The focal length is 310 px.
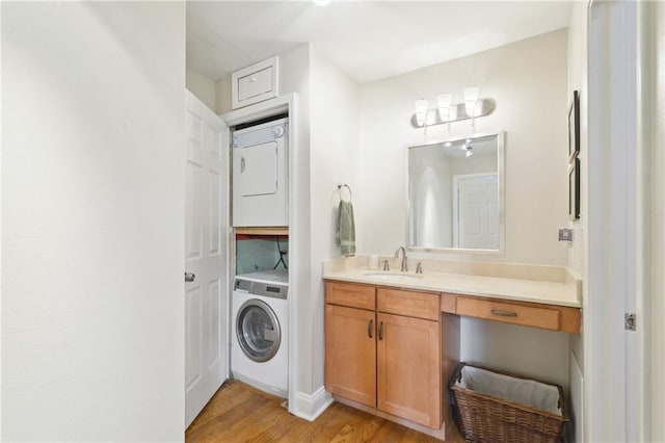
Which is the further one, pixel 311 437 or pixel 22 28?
pixel 311 437

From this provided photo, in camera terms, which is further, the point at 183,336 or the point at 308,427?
the point at 308,427

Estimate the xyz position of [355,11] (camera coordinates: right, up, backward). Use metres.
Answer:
(0.14, 1.23, -1.81)

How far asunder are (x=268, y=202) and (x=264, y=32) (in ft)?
3.74

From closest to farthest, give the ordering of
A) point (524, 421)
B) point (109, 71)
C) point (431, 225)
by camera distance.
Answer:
point (109, 71) → point (524, 421) → point (431, 225)

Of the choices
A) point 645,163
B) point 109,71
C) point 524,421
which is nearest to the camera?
point 645,163

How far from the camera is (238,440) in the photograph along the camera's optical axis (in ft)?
5.98

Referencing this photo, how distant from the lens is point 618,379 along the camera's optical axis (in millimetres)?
1084

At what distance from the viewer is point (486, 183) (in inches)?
87.4

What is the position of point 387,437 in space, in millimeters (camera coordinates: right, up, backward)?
(330, -1304, -1872)

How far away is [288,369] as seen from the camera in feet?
7.34

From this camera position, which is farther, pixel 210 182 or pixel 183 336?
pixel 210 182

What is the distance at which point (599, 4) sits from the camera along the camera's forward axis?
1.12 metres

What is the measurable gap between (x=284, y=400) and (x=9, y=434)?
180 cm

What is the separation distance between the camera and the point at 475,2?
1745 millimetres

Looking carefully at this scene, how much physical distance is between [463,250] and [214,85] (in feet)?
8.09

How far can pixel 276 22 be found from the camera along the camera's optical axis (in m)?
1.91

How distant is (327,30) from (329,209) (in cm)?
118

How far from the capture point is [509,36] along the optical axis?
205cm

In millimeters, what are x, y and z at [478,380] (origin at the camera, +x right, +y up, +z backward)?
(976, -1060, -2070)

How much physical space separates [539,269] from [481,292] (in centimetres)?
63

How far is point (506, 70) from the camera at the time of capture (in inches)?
84.7

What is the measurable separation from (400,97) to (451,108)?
17.5 inches
